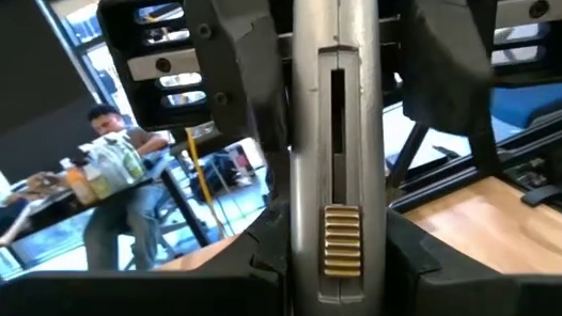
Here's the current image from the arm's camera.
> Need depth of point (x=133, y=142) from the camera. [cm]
229.0
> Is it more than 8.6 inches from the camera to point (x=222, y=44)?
No.
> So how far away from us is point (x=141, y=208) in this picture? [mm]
2377
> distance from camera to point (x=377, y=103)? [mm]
73
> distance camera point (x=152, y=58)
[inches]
5.4
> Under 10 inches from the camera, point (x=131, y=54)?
Yes.
